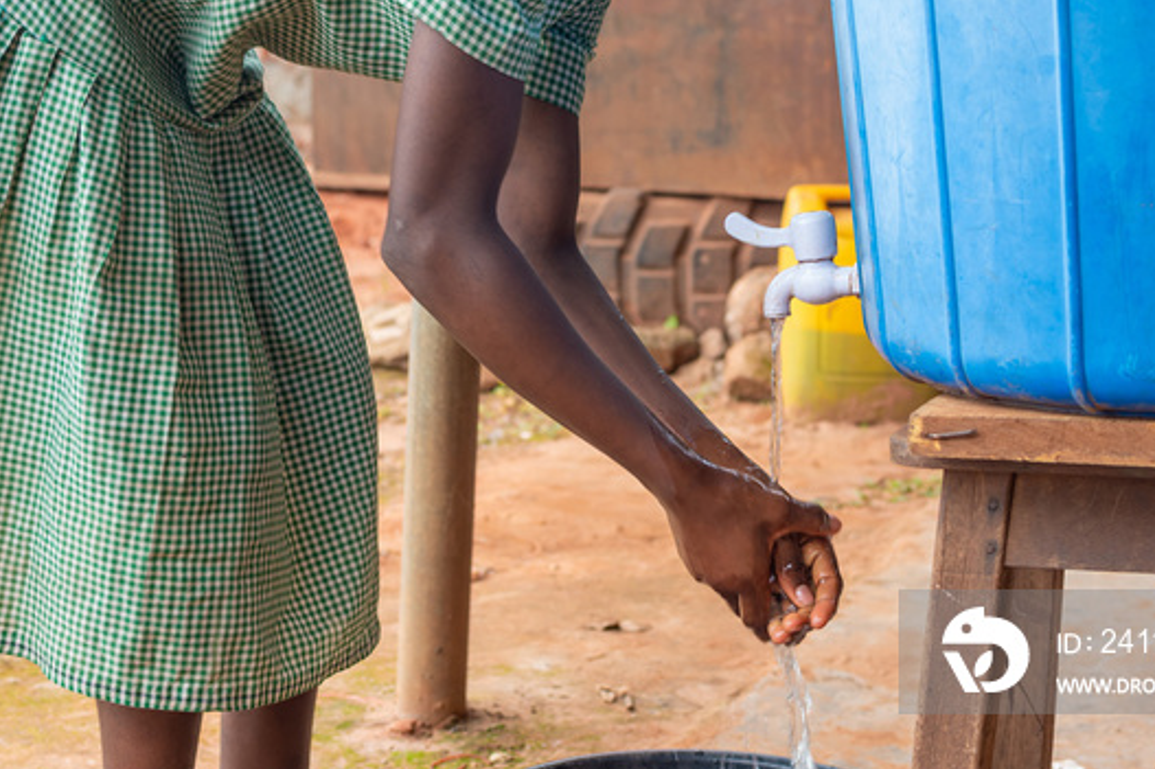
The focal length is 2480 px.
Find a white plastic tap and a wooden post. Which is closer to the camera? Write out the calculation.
White plastic tap: at (809, 257), depth ≈ 184.2 cm
Wooden post: at (435, 526), depth ≈ 272.7 cm
Compare the depths: 184.2 < 272.7
Closer: white plastic tap
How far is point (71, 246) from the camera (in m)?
1.884
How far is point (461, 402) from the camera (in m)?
2.710
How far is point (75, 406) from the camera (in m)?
1.877
